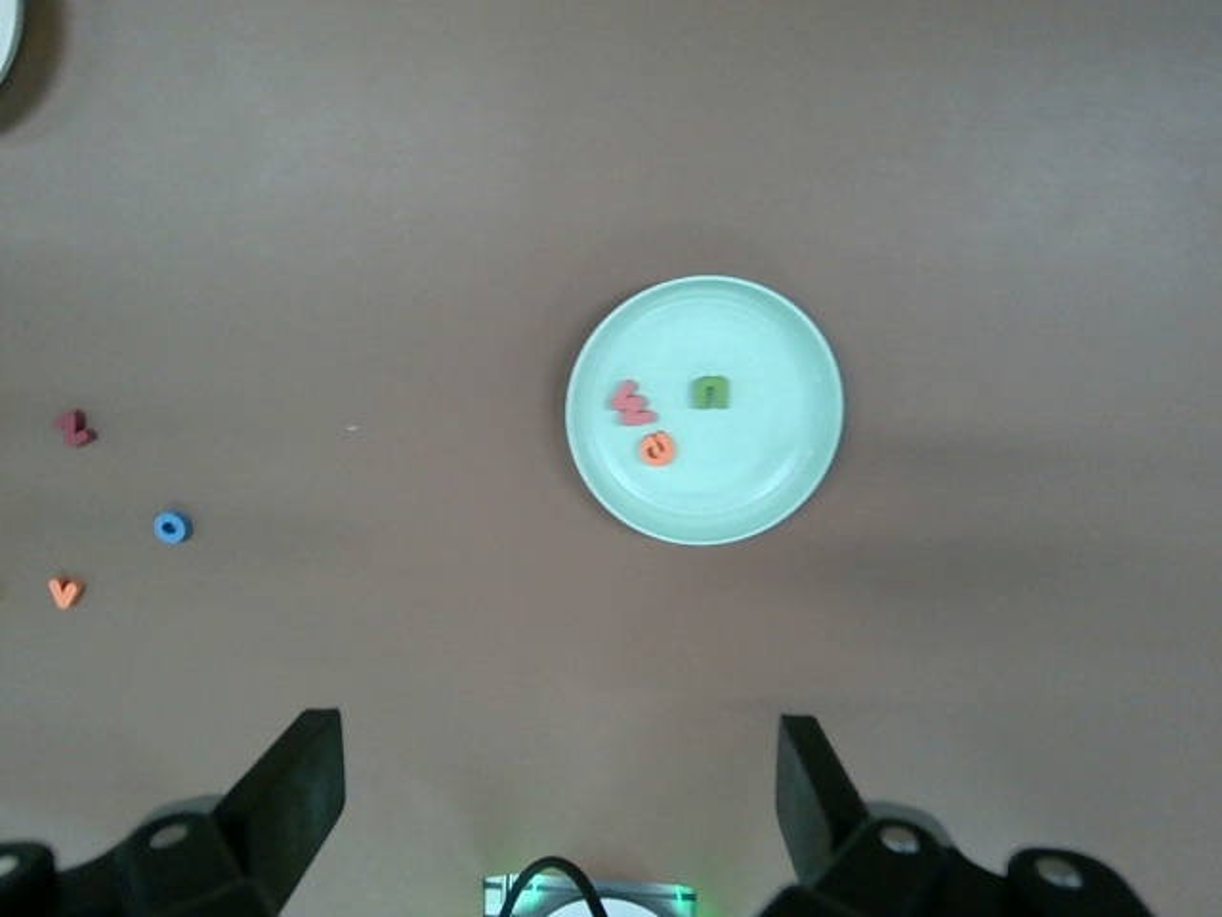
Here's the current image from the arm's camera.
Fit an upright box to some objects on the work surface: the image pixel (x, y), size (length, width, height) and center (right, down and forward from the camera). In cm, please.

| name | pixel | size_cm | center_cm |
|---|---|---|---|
| turquoise plate | [699, 409] | [19.4, 19.3, 2.1] | [6.7, -3.3, 54.7] |

